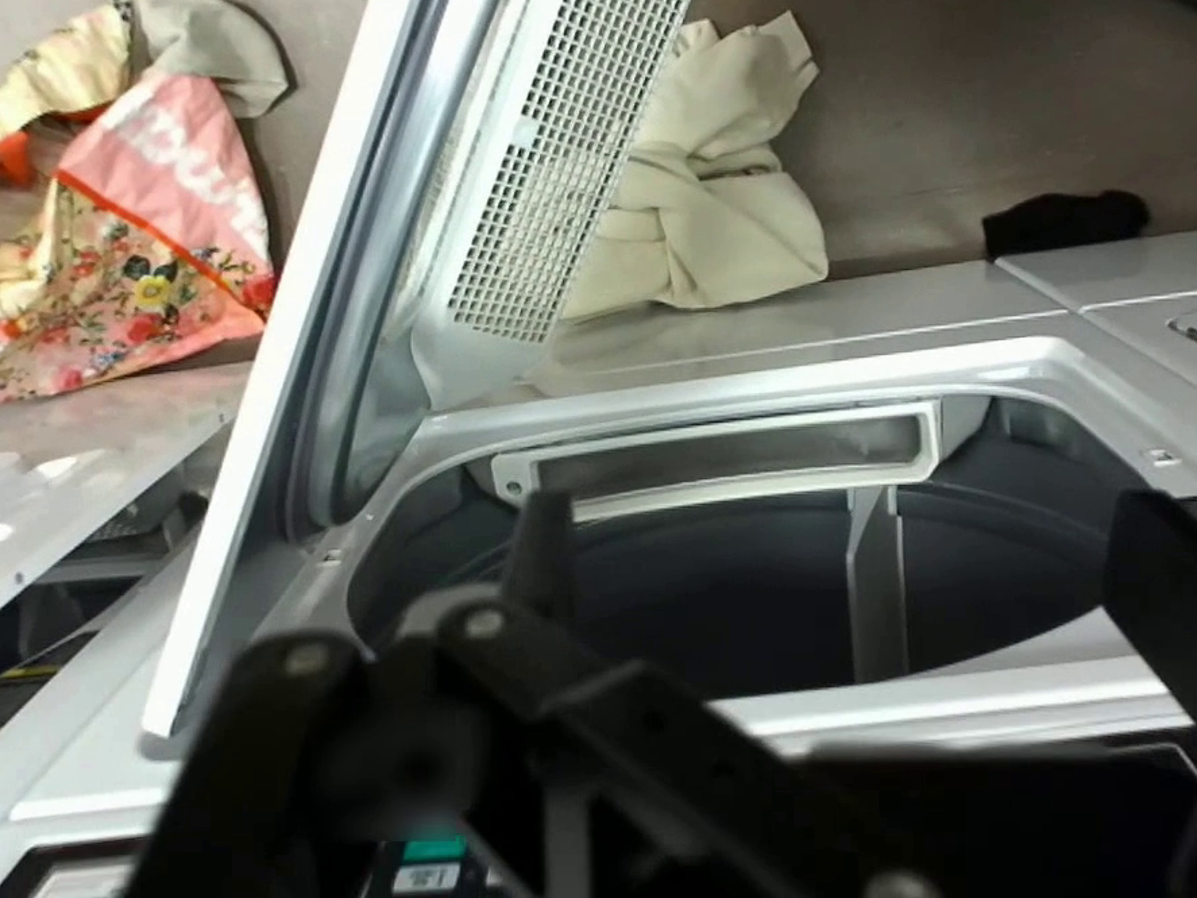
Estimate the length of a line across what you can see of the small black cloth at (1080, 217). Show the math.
Physical size ~ 18.9 cm
Opposite edges: (983, 232), (1147, 207)
Size in the image = sqrt((1147 - 983)**2 + (232 - 207)**2) = 166 px
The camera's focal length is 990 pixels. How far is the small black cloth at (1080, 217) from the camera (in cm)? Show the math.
Depth = focal length * physical size / size in the image = 990 * 18.9 / 166 = 112.7 cm
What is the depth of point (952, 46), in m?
1.120
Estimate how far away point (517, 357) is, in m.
0.794
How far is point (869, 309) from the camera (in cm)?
103.3
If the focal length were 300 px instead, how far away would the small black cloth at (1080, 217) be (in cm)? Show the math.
Depth = focal length * physical size / size in the image = 300 * 18.9 / 166 = 34.2 cm
